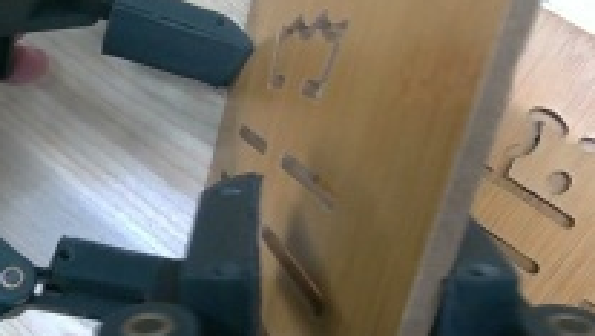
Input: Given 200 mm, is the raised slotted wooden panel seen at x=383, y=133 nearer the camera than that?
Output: yes
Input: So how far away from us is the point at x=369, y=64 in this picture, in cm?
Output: Somewhere near 8.8 cm.
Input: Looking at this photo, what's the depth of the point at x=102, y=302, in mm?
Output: 139 mm.
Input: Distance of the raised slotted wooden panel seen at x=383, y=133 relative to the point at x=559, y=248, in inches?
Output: 4.2 in
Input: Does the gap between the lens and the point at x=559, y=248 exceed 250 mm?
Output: no
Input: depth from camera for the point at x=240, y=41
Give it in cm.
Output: Maybe 17.9 cm.
